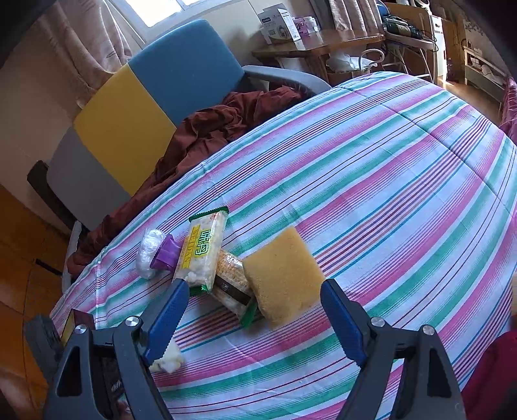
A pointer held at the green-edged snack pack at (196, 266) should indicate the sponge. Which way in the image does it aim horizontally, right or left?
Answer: right
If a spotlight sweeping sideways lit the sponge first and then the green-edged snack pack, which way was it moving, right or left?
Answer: left
